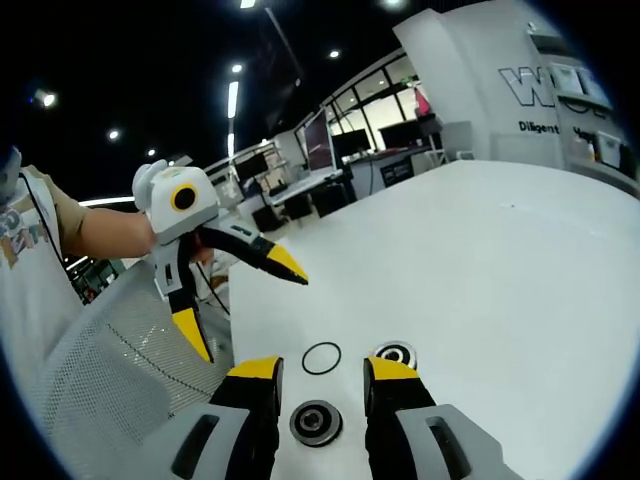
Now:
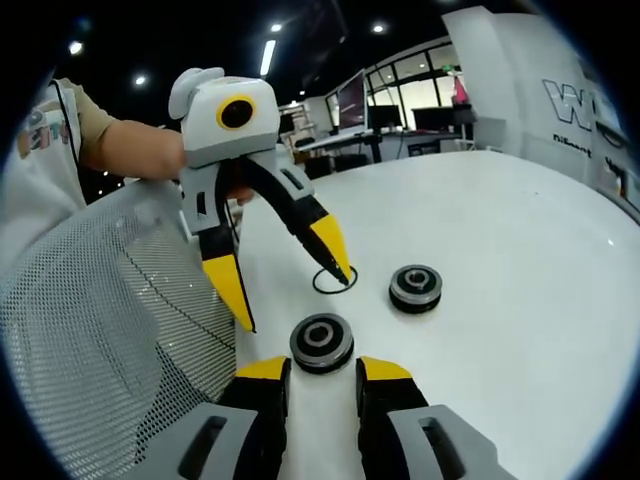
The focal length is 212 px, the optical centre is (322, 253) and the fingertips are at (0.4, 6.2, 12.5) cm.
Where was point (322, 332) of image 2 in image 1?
[314, 419]
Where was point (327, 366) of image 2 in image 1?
[322, 443]
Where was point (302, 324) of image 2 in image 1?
[297, 411]
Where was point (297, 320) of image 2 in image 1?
[293, 408]
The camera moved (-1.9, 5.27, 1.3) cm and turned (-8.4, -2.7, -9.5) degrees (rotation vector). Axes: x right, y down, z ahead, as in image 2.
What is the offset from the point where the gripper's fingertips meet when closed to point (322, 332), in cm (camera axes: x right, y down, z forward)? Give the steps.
Same point in image 1: (314, 419)
Lens distortion: too large to triangulate
Estimated depth: about 13.1 cm
Right of the camera: about 0.0 cm
Down from the camera: about 5.1 cm
Offset = (right, down, depth) - fingertips = (0.0, 5.1, 13.1) - (0.4, 6.2, 12.5) = (-0.4, -1.1, 0.6) cm
Between the fingers? maybe
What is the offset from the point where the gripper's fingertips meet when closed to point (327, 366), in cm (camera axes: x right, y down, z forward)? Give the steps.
Same point in image 1: (322, 443)
Lens distortion: too large to triangulate
Estimated depth: about 11.4 cm
Right of the camera: about 0.3 cm
Down from the camera: about 6.8 cm
Offset = (right, down, depth) - fingertips = (0.3, 6.8, 11.4) - (0.4, 6.2, 12.5) = (-0.1, 0.6, -1.1) cm
Between the fingers? yes
